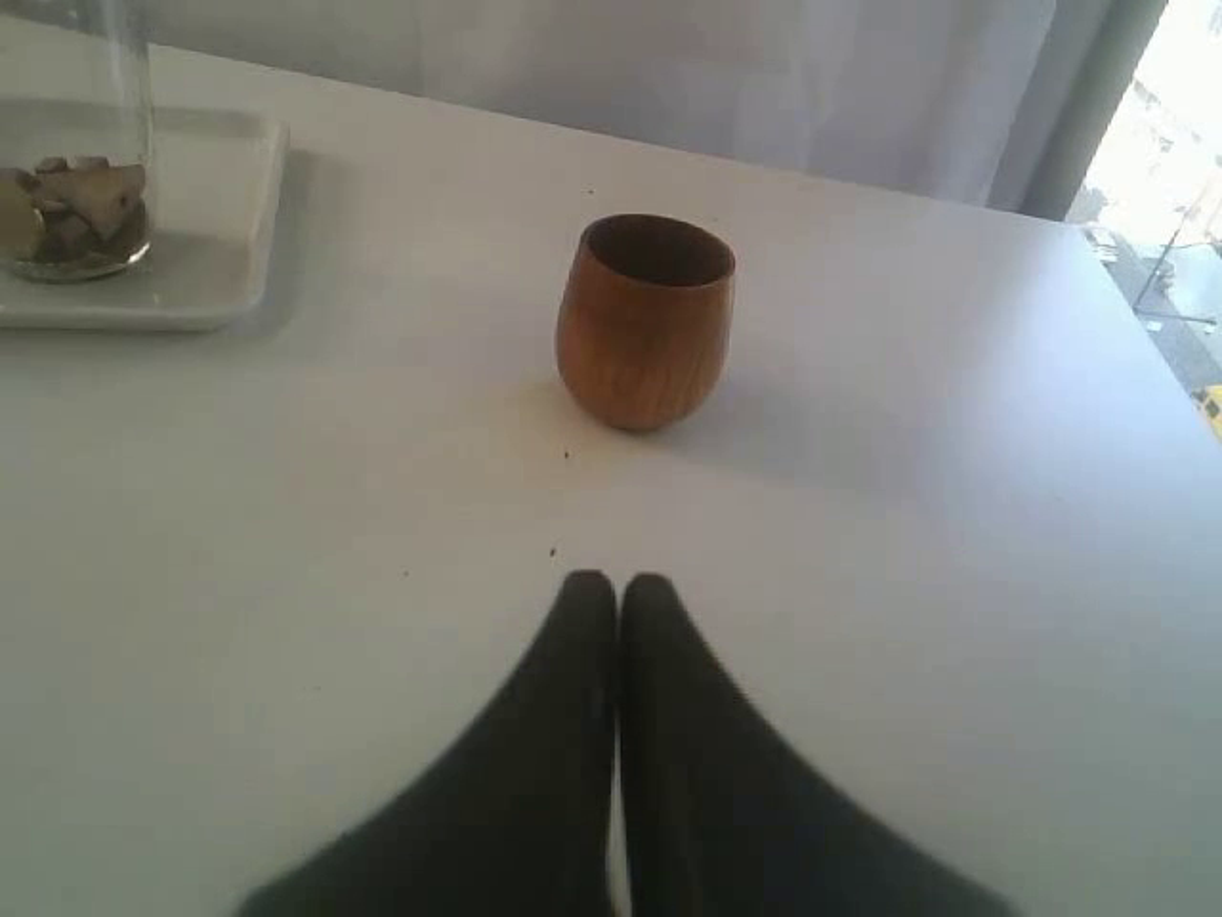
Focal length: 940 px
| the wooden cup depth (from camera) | 385 mm |
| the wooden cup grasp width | 74 mm |
